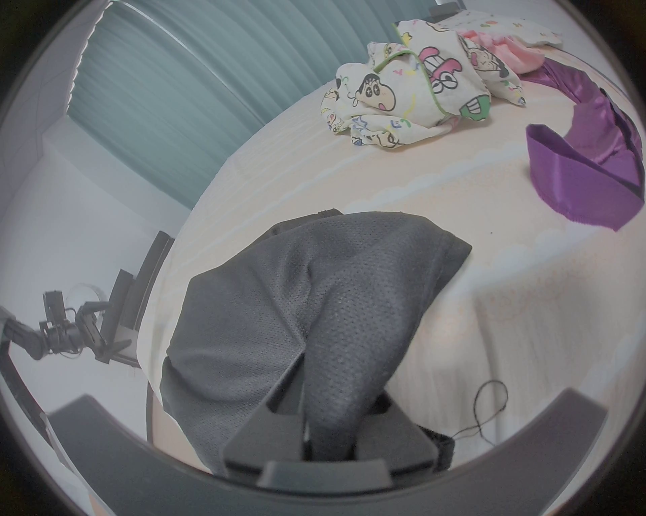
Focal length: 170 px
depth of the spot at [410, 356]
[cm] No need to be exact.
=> Depth: 7 centimetres.
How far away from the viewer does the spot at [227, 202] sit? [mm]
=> The depth is 375 millimetres.
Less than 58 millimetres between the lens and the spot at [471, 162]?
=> nope
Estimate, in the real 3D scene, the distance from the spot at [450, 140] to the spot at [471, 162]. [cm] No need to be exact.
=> Somewhere around 4 centimetres.
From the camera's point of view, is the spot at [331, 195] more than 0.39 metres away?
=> nope
